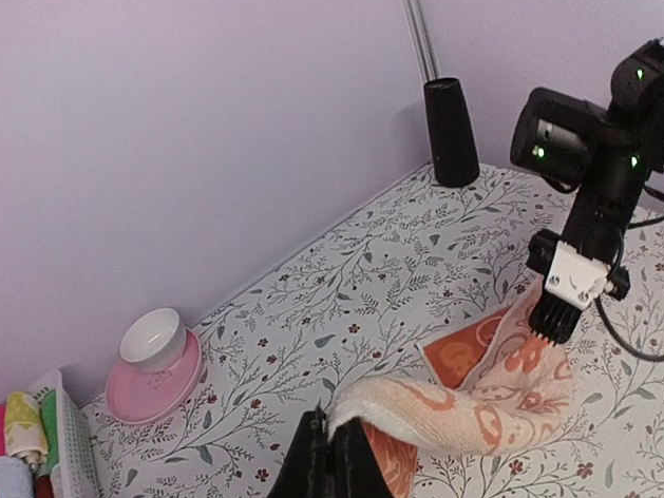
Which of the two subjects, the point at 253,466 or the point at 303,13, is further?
the point at 303,13

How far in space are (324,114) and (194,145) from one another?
255 millimetres

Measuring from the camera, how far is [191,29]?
45.8cm

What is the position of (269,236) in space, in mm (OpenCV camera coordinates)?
(-117, -23, 669)

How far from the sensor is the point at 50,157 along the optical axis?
40.0cm

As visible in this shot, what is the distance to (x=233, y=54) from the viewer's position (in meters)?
0.512

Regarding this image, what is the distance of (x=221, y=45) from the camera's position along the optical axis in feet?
1.623

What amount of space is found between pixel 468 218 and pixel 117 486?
714 mm

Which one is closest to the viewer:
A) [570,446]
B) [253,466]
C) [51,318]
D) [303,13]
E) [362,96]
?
[570,446]

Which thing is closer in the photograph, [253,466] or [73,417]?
[253,466]

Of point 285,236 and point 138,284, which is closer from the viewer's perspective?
point 138,284

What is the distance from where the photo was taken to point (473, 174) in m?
0.692

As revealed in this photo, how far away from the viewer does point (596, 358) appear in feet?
1.088

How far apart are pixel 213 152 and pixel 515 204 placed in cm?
53.8

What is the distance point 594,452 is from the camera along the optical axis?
255 mm

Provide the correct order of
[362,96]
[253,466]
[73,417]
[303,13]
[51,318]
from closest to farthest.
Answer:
[253,466]
[73,417]
[51,318]
[303,13]
[362,96]

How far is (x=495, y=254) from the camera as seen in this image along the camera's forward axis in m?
0.522

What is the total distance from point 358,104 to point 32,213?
0.622 metres

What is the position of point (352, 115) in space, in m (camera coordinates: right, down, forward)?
(0.040, -0.267, 0.687)

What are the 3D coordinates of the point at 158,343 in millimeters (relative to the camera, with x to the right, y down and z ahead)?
(-289, 159, 542)

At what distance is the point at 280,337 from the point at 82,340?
0.352 meters

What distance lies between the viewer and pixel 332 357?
470mm

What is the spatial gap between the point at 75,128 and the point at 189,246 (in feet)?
0.896
